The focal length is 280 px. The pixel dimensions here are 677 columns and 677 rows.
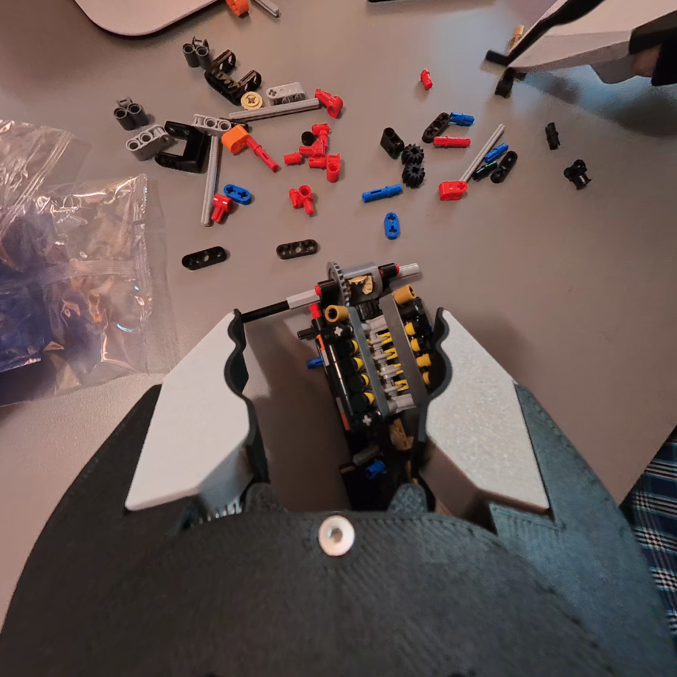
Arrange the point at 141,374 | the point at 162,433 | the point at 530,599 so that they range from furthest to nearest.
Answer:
the point at 141,374 > the point at 162,433 > the point at 530,599

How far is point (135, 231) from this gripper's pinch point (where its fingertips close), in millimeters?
119

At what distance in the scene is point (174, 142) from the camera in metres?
0.168

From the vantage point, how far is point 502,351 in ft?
0.541

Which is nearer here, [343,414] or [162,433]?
[162,433]

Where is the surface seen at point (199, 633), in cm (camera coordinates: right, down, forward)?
(-1.9, 4.1, 3.9)

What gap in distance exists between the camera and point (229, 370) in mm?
93

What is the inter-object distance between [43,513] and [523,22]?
1.362 ft

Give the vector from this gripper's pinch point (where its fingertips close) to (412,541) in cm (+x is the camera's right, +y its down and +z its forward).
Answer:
(1.2, 5.0, -10.3)

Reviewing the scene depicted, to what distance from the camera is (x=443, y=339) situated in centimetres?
10.7

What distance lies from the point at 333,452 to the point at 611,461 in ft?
0.514

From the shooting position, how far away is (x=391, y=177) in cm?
17.6

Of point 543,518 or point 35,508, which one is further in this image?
point 35,508

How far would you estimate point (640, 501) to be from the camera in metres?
0.158

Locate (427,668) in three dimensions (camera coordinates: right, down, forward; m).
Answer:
(0.012, 0.042, 0.037)

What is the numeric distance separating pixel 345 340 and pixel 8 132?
21.7 cm

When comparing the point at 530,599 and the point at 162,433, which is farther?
the point at 162,433

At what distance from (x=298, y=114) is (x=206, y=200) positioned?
8.1cm

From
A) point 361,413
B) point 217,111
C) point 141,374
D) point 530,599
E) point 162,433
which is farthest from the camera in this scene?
point 217,111

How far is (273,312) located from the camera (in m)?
0.142

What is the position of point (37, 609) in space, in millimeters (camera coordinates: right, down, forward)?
(-47, 42, 44)

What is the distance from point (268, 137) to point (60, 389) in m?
0.178

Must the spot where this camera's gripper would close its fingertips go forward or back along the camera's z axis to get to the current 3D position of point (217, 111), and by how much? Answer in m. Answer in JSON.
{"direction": "forward", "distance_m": 0.021}

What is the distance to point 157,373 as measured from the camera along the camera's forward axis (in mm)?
148

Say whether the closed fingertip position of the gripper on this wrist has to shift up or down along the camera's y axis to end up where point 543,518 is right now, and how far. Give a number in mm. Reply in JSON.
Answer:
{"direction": "down", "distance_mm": 51}

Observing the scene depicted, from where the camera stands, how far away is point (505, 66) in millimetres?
196

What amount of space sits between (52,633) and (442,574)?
0.194ft
